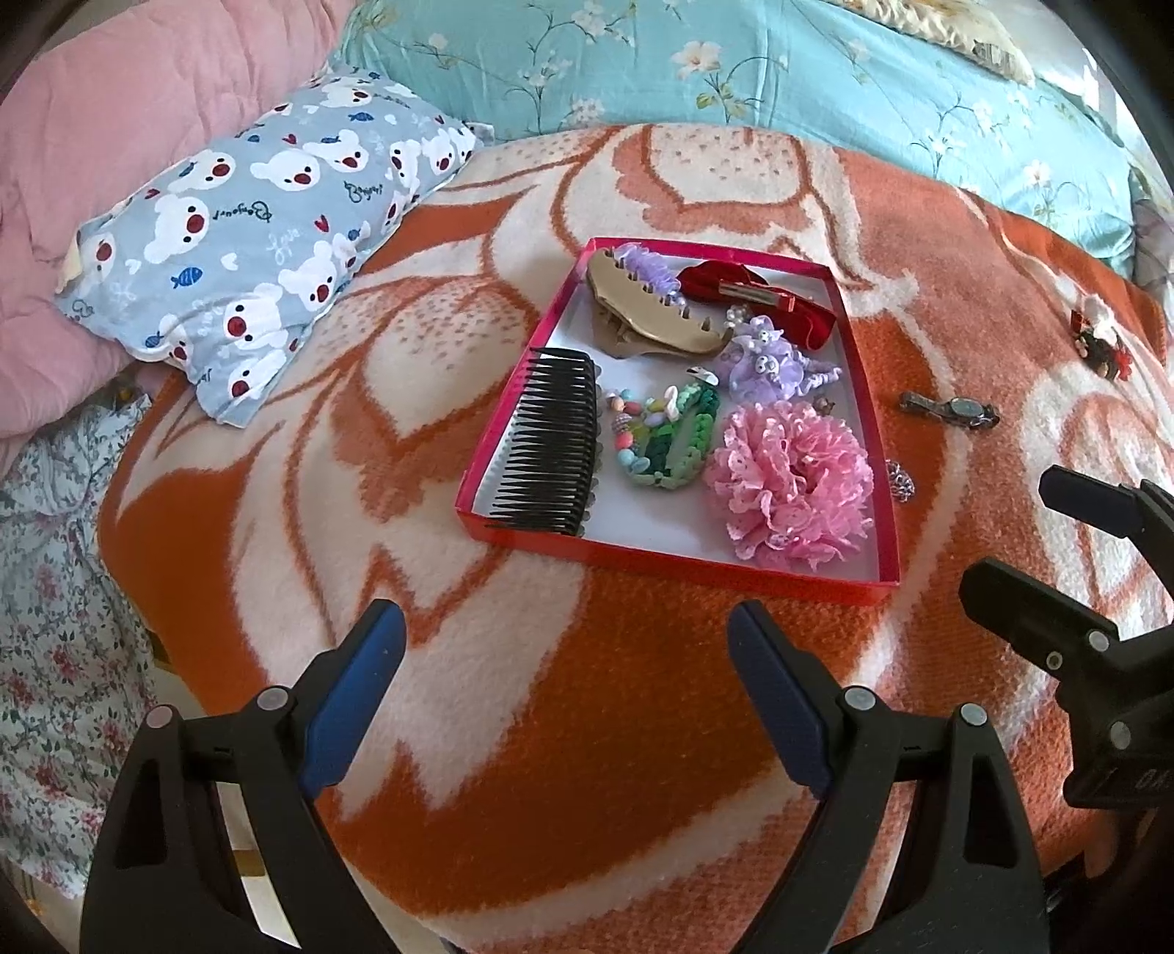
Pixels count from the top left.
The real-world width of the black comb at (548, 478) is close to 5.0 centimetres.
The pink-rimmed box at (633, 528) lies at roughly 22.3 centimetres from the camera.
